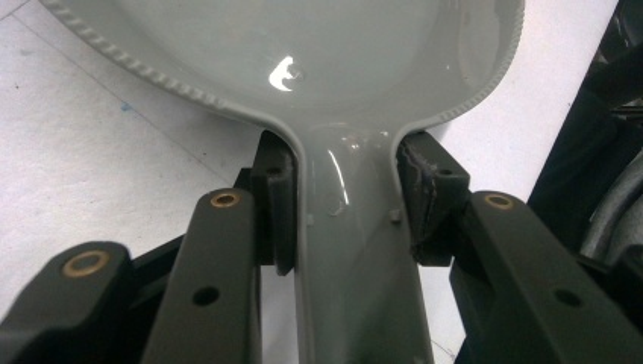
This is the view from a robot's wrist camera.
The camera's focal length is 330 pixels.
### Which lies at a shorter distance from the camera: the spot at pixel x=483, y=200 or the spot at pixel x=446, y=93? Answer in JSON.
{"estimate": "spot at pixel x=483, y=200"}

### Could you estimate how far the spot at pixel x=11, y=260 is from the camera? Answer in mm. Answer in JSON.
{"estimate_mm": 93}

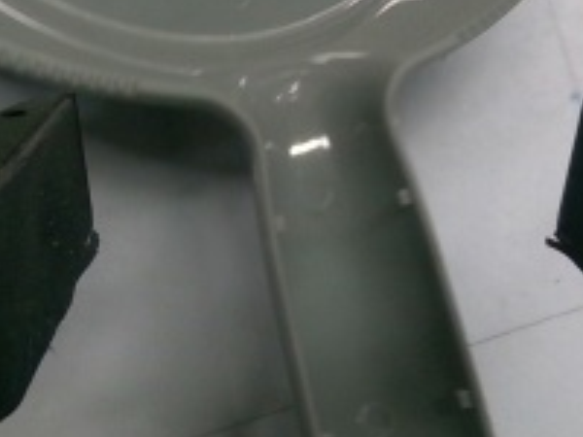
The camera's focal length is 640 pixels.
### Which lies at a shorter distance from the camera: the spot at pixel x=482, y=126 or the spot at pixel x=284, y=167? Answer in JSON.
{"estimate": "spot at pixel x=284, y=167"}

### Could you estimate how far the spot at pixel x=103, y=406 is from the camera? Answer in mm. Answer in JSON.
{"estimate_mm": 122}

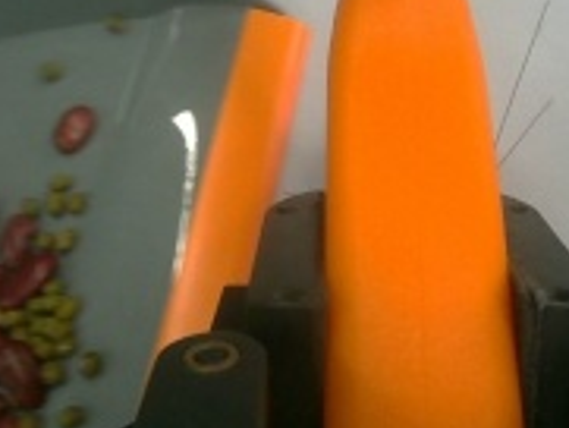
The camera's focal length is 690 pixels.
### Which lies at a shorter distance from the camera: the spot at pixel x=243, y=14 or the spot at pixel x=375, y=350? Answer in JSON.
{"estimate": "spot at pixel x=375, y=350"}

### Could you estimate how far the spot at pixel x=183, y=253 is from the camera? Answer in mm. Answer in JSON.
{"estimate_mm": 160}

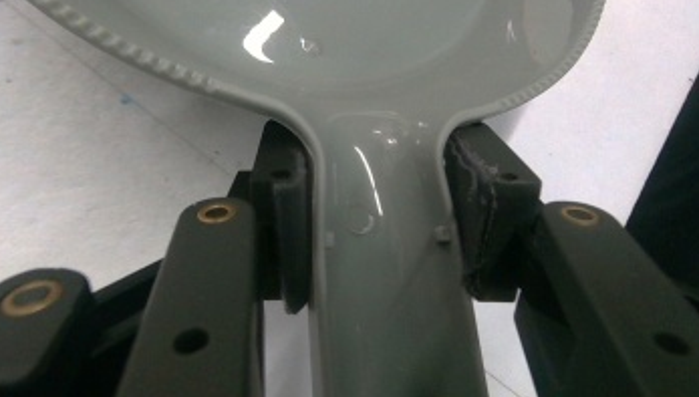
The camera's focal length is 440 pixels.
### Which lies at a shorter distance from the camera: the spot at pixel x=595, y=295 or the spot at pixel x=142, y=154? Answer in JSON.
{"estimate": "spot at pixel x=595, y=295"}

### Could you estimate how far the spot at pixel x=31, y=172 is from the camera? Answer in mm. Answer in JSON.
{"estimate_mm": 113}

